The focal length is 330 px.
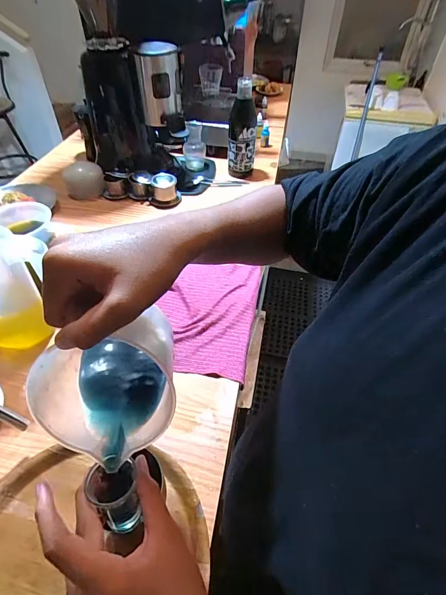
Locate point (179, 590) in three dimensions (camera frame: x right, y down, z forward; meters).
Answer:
(-0.032, 0.211, 0.238)

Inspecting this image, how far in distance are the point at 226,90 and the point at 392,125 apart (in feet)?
4.109

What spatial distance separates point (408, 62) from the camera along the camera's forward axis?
210.1cm

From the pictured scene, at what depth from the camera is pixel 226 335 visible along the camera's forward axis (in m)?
0.618

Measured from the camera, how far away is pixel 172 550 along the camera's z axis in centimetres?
25.9

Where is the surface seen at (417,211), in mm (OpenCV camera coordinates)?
(141, -63, 242)

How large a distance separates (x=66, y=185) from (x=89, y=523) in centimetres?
91.5

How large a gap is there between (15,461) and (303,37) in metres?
2.811

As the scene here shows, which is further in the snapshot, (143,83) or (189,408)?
(143,83)

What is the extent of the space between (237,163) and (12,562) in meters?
0.986

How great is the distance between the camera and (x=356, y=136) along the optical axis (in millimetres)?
1956

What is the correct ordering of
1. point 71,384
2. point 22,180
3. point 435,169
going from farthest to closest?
point 22,180
point 71,384
point 435,169

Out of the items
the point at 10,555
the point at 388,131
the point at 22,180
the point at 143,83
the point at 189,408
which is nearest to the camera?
the point at 10,555

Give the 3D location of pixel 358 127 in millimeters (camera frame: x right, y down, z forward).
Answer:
(786, -990, 1931)

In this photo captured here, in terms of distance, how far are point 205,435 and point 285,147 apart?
114.2 cm

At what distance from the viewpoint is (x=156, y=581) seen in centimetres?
23.3

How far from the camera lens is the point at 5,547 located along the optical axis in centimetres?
39.3

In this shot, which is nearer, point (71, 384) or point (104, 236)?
point (104, 236)

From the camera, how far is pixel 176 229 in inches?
10.33

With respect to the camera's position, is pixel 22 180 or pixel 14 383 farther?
pixel 22 180

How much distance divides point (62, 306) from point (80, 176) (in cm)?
84.2

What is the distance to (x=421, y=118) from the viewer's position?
2007 millimetres

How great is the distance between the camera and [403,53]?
6.994 feet
